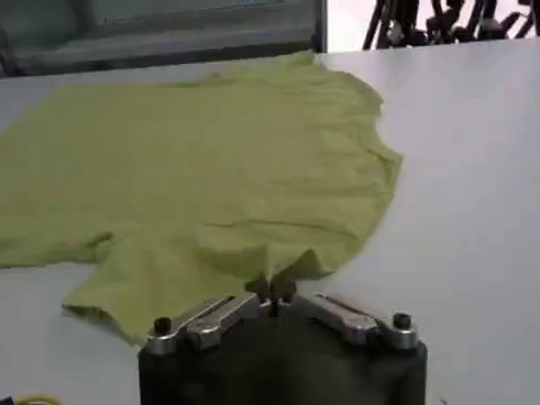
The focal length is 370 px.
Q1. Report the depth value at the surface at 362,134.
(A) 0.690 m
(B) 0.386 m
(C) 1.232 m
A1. (B) 0.386 m

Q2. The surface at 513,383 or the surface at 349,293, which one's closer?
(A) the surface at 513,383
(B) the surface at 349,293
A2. (A) the surface at 513,383

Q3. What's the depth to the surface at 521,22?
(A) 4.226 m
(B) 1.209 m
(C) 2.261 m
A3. (B) 1.209 m

